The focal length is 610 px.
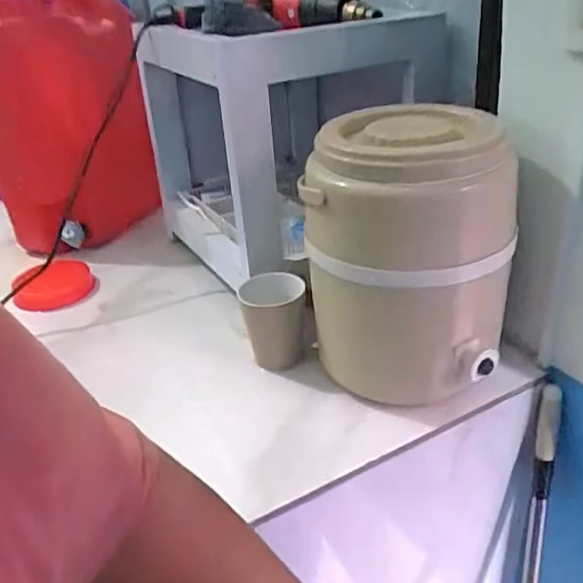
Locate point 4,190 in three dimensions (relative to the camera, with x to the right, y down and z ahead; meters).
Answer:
(-0.477, -0.168, 1.009)

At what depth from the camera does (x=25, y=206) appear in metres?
1.014

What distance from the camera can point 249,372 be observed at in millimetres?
731

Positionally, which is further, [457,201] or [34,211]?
[34,211]

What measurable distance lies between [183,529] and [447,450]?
18.92 inches

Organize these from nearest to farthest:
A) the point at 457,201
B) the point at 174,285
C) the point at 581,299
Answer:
1. the point at 457,201
2. the point at 581,299
3. the point at 174,285

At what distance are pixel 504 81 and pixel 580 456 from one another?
1.401 feet

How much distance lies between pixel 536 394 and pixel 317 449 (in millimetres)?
269

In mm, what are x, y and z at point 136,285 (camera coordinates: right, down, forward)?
(-242, -9, 950)

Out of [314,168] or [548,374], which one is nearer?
[314,168]

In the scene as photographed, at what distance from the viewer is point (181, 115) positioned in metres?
0.903

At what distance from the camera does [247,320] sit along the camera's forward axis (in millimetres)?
802

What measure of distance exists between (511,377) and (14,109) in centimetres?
84.1

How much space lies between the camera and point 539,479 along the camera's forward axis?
0.736 meters

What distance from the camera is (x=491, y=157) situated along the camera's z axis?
0.555 meters

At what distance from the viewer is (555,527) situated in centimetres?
74.3

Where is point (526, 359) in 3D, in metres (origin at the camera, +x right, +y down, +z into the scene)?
(0.278, 0.081, 0.721)

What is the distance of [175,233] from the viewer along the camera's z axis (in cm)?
102.6

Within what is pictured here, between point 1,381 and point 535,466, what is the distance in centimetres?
68.4

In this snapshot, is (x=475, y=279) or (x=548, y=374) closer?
(x=475, y=279)

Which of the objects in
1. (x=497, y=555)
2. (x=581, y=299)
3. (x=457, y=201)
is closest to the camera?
(x=457, y=201)

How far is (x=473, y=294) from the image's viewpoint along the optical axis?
23.20 inches

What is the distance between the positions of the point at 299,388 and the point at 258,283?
13.9 centimetres
